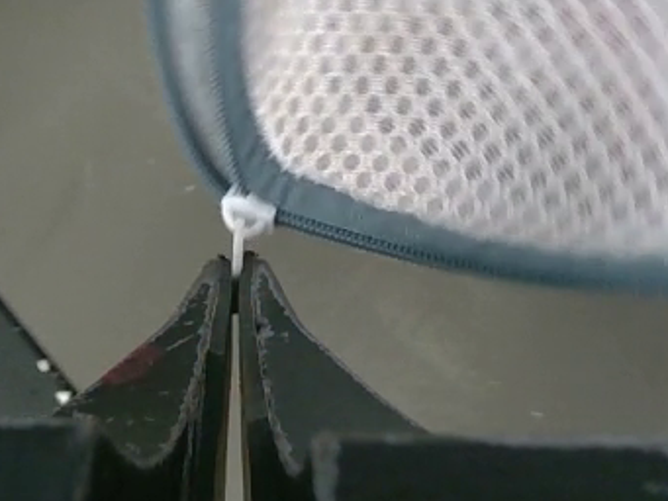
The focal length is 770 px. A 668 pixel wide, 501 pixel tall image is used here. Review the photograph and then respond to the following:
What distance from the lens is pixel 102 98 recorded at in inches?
12.69

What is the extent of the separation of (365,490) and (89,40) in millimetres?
327

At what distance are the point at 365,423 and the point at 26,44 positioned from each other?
1.036 feet

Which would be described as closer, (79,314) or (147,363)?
(147,363)

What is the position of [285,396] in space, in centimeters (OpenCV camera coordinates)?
(-0.5, 1.6, 8.5)

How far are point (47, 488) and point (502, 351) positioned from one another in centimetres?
25.2

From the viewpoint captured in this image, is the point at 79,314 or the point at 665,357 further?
the point at 79,314

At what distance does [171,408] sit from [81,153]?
0.271 m

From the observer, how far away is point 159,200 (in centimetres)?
31.5

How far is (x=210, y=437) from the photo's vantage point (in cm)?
7.0

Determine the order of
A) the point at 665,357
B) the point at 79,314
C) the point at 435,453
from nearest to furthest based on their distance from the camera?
the point at 435,453 → the point at 665,357 → the point at 79,314

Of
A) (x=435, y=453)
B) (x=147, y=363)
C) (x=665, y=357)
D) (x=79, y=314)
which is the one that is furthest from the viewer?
(x=79, y=314)

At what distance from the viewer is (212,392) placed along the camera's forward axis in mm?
86

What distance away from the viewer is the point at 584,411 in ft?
0.872

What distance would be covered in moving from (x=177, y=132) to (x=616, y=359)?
0.600 ft

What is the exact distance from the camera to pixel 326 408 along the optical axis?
82 mm

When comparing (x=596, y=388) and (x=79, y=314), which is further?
(x=79, y=314)

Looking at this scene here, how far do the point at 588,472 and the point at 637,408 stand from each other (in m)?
0.245

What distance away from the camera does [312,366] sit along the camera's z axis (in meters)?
0.094

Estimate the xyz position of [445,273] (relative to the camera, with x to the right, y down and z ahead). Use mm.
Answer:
(39, 7, 279)

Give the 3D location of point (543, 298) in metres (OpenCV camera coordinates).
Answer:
(0.070, 0.015, 0.268)

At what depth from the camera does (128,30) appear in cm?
31.7

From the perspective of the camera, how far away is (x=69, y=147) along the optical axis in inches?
12.95
